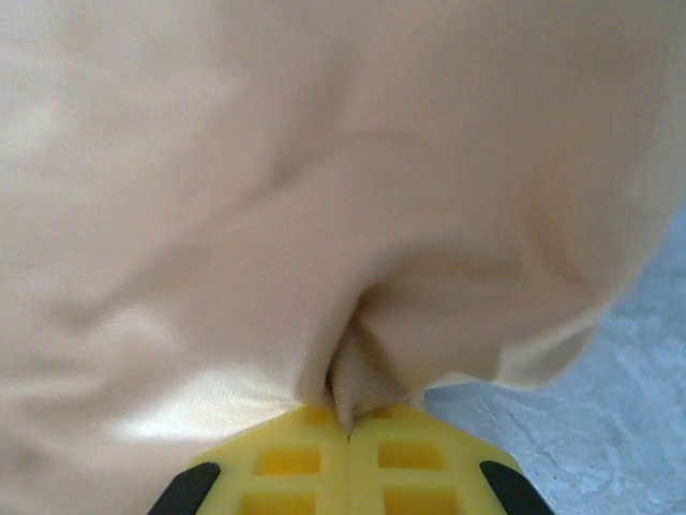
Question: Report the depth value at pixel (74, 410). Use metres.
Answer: 0.150 metres

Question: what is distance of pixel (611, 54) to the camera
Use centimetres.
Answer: 7.9 centimetres

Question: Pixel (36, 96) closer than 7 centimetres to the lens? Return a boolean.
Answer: false

